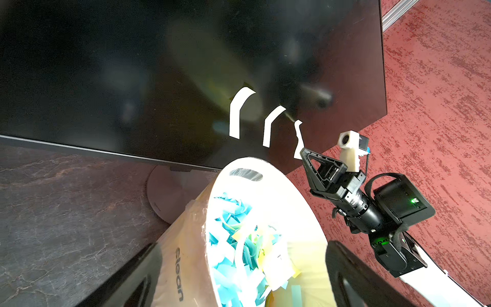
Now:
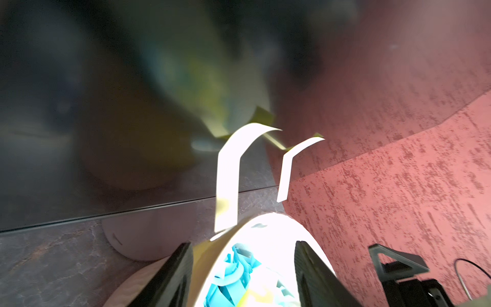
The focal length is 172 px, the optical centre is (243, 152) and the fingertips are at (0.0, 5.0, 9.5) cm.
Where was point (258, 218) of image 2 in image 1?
[245, 161]
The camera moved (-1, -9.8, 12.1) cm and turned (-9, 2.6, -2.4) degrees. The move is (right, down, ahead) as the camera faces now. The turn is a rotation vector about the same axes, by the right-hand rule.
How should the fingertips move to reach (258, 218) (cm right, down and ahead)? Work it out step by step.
Same point in image 1: (245, 161)
Lens distortion: small
Corrected for the turn = (245, 161) rotated by (9, -2.6, 2.4) degrees = (237, 134)
Shift in y = 134 − 218 = -84 px
Pixels from centre = 134 − 152 = -18 px
Depth = (focal length × move down − pixels from centre × move ahead) ÷ shift = (172 × (-9.8) − (-18) × 12.1) ÷ (-84) = (-1685.6 − (-217.8)) ÷ (-84) = -1467.8 ÷ (-84) = 17.5 cm
Right of the camera ≈ 1.5 cm
Down from the camera ≈ 6.3 cm
Offset = (right, down, depth) − fingertips = (1.5, 6.3, 17.5) − (0.0, 5.0, 9.5) = (1.5, 1.3, 8.0) cm
Would closing now pinch that exact spot? no
